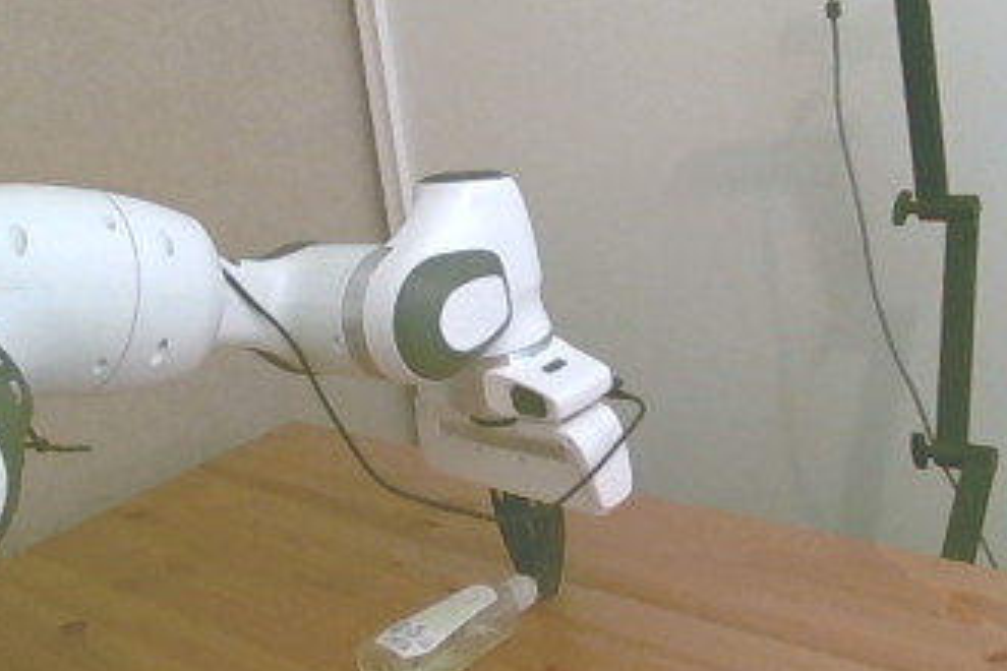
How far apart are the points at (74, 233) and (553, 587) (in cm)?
52.4
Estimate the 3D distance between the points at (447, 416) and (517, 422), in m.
0.10
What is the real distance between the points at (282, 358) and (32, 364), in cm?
30.0
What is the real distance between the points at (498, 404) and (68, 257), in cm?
38.2
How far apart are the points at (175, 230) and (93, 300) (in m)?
0.07
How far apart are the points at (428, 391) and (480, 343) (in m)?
0.17
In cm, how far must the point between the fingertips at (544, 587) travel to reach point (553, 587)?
1.8
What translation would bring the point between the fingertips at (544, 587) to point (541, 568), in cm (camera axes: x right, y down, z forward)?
-0.4, -2.0, -2.3
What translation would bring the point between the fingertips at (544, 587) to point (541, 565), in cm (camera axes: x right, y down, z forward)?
-0.4, -2.3, -2.5
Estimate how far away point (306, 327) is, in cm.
83.5
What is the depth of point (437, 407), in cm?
96.8
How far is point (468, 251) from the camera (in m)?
0.82
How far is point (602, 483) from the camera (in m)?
0.86
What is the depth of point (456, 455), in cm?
97.2
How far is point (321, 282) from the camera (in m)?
0.83
